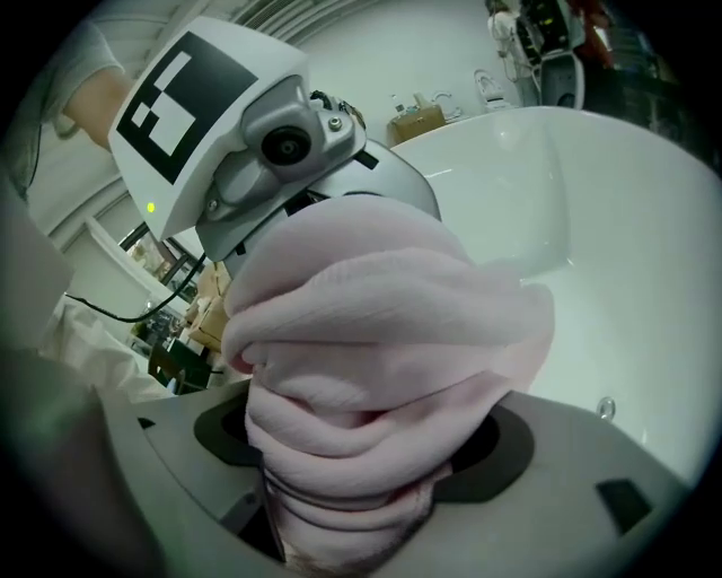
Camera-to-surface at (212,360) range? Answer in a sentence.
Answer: The range from the camera to the surface at (212,360) is 147.9 centimeters.
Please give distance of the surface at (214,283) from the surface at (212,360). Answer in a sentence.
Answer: The distance separating the surface at (214,283) and the surface at (212,360) is roughly 101.2 centimeters.
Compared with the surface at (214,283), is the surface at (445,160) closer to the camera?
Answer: Yes.
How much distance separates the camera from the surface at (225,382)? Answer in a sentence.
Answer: The distance between the camera and the surface at (225,382) comes out to 117.8 centimeters.
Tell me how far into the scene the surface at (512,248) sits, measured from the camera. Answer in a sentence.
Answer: Measured from the camera, the surface at (512,248) is 42.3 centimeters away.
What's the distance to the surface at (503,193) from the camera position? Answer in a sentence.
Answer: Along the camera's viewing axis, the surface at (503,193) is 37.4 centimeters out.
